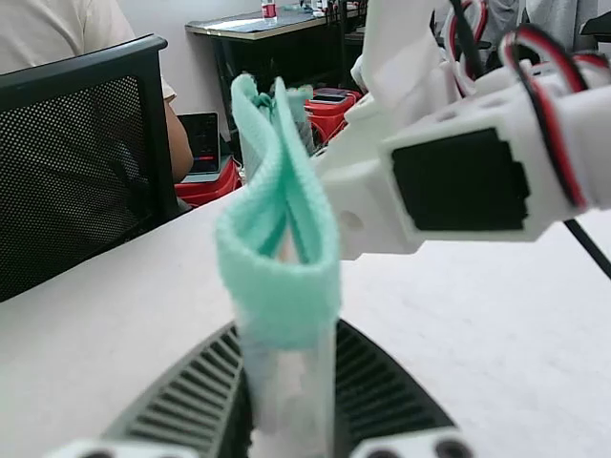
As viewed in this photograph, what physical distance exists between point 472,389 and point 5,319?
1.248 ft

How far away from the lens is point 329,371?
0.100 m

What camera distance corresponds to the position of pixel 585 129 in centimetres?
9.6

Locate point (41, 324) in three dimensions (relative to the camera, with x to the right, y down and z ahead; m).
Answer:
(-0.222, 0.081, 0.363)

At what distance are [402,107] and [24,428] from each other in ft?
1.027

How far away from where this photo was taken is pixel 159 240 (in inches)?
17.31

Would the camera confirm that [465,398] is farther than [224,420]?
Yes

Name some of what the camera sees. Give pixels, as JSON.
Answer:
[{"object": "translucent pouch", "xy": [279, 259]}]

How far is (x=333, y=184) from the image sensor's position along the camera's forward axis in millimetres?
152

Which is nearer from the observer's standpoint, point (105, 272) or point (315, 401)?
point (315, 401)

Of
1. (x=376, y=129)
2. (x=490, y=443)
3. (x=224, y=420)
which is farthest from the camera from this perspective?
(x=490, y=443)

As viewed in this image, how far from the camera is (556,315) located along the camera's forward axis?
12.53 inches

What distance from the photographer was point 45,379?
31.7cm

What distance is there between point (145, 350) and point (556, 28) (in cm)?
167.4

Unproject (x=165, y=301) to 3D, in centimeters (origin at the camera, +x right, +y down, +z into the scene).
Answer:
(-12.0, 6.2, 36.7)

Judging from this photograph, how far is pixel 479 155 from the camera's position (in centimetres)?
11.1

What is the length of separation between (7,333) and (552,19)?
5.683 feet

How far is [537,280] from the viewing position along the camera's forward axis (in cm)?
34.8
